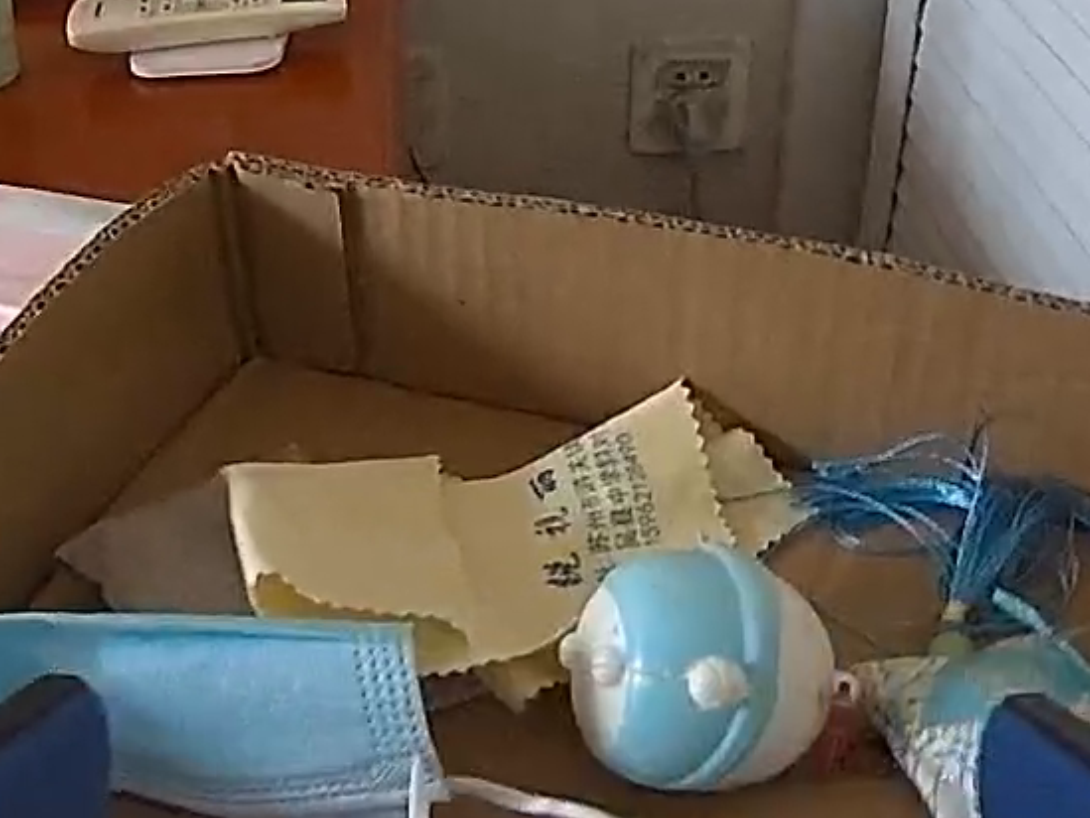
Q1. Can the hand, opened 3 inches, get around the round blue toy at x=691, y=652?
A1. yes

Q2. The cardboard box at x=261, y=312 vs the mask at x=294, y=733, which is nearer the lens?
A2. the mask

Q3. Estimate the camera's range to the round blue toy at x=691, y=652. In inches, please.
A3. 10 inches

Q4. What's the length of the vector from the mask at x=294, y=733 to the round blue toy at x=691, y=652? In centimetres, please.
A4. 7 centimetres

